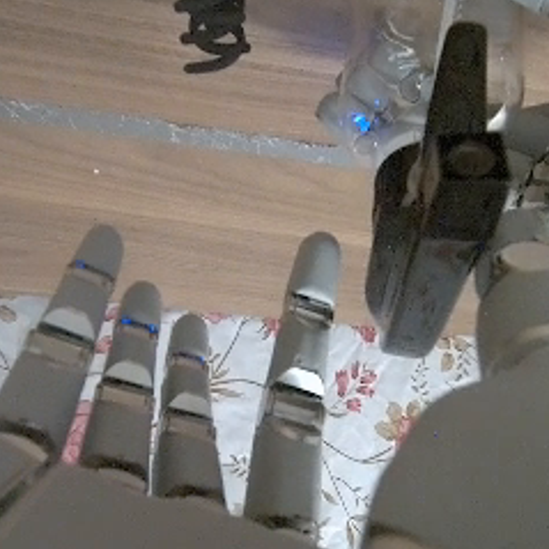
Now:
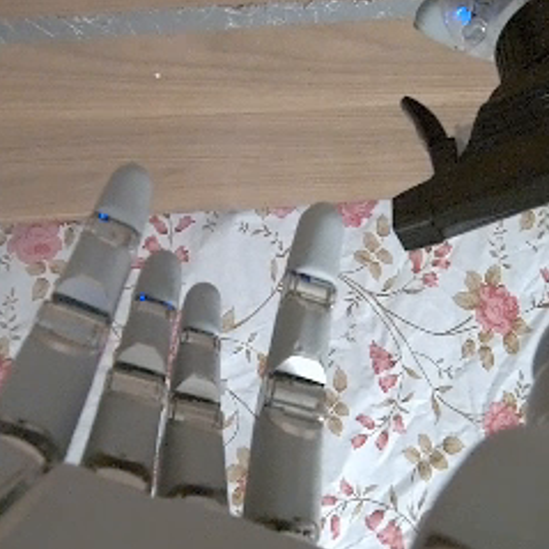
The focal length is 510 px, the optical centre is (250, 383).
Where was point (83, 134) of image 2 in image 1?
[12, 212]
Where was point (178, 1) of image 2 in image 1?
[121, 108]
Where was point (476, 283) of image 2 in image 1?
[397, 415]
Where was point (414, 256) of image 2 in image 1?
[341, 379]
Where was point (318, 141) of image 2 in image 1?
[254, 259]
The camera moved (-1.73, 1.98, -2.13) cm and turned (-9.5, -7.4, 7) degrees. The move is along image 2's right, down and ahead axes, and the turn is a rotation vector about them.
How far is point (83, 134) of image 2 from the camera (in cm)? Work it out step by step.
Same point in image 1: (12, 212)
Lens distortion: small, but non-square pixels can throw off triangulation
Depth by eye ≈ 43.3 cm
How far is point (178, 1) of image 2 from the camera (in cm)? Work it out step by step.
Same point in image 1: (121, 108)
Lens distortion: small, but non-square pixels can throw off triangulation
Depth by eye ≈ 32.0 cm
